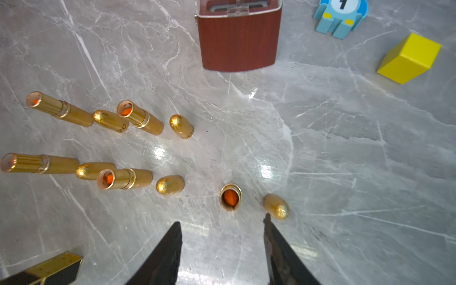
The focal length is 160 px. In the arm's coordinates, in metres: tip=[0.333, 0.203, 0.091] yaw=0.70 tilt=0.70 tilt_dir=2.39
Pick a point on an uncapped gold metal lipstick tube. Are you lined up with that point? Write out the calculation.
Uncapped gold metal lipstick tube: at (230, 197)
Spot straight below the gripper: (231, 207)
Error right in the picture ≈ 0.002 m
Error up in the picture ≈ 0.015 m
Picture right, in the arm's axes = (cos(yaw), sin(yaw)) = (cos(0.70), sin(0.70)) = (0.765, 0.644)
Picture up, in the arm's axes = (-sin(yaw), cos(yaw)) = (-0.644, 0.765)
Move = error right × picture right + error up × picture up = 0.002 × (0.765, 0.644) + 0.015 × (-0.644, 0.765) = (-0.008, 0.013) m
Goal = tip + move = (0.333, 0.203) + (-0.008, 0.013) = (0.325, 0.216) m
Distance to move = √((-0.008)² + 0.013²) = 0.015 m
Lined up (within 0.02 m)? 0.015 < 0.02, so yes
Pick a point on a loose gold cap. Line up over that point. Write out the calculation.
Loose gold cap: at (181, 127)
Spot straight below the gripper: (231, 207)
Error right in the picture ≈ -0.050 m
Error up in the picture ≈ 0.077 m
Picture right, in the arm's axes = (cos(yaw), sin(yaw)) = (cos(0.70), sin(0.70)) = (0.765, 0.644)
Picture up, in the arm's axes = (-sin(yaw), cos(yaw)) = (-0.644, 0.765)
Move = error right × picture right + error up × picture up = -0.050 × (0.765, 0.644) + 0.077 × (-0.644, 0.765) = (-0.088, 0.027) m
Goal = tip + move = (0.333, 0.203) + (-0.088, 0.027) = (0.245, 0.230) m
Distance to move = √((-0.088)² + 0.027²) = 0.092 m
Already lined up (within 0.02 m)? 0.092 ≥ 0.02, so no
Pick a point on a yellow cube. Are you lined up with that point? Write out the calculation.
Yellow cube: at (410, 57)
Spot straight below the gripper: (231, 207)
Error right in the picture ≈ 0.182 m
Error up in the picture ≈ 0.141 m
Picture right, in the arm's axes = (cos(yaw), sin(yaw)) = (cos(0.70), sin(0.70)) = (0.765, 0.644)
Picture up, in the arm's axes = (-sin(yaw), cos(yaw)) = (-0.644, 0.765)
Move = error right × picture right + error up × picture up = 0.182 × (0.765, 0.644) + 0.141 × (-0.644, 0.765) = (0.048, 0.225) m
Goal = tip + move = (0.333, 0.203) + (0.048, 0.225) = (0.381, 0.428) m
Distance to move = √(0.048² + 0.225²) = 0.230 m
Lined up (within 0.02 m)? 0.230 ≥ 0.02, so no
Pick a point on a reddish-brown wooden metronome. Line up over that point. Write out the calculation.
Reddish-brown wooden metronome: at (239, 41)
Spot straight below the gripper: (231, 207)
Error right in the picture ≈ 0.012 m
Error up in the picture ≈ 0.166 m
Picture right, in the arm's axes = (cos(yaw), sin(yaw)) = (cos(0.70), sin(0.70)) = (0.765, 0.644)
Picture up, in the arm's axes = (-sin(yaw), cos(yaw)) = (-0.644, 0.765)
Move = error right × picture right + error up × picture up = 0.012 × (0.765, 0.644) + 0.166 × (-0.644, 0.765) = (-0.098, 0.135) m
Goal = tip + move = (0.333, 0.203) + (-0.098, 0.135) = (0.235, 0.338) m
Distance to move = √((-0.098)² + 0.135²) = 0.167 m
Already lined up (within 0.02 m)? 0.167 ≥ 0.02, so no
